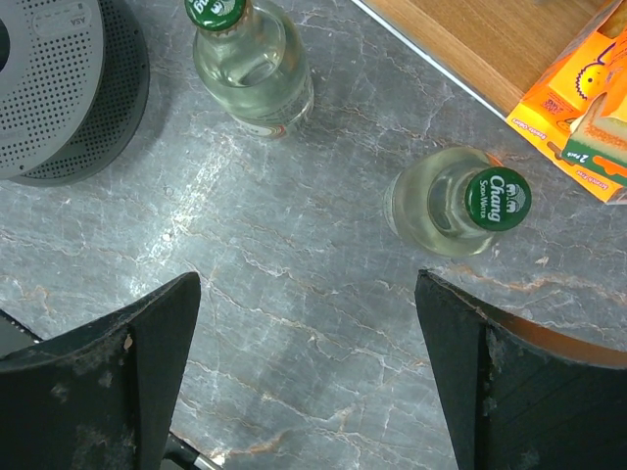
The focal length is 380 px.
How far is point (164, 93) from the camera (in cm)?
33.5
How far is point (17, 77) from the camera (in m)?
0.28
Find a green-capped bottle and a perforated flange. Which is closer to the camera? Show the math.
Green-capped bottle: pixel (456, 198), depth ≈ 16.9 cm
Perforated flange: pixel (110, 126), depth ≈ 33.3 cm
Depths: 16.9 < 33.3
Closer: green-capped bottle
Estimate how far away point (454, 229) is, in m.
0.18
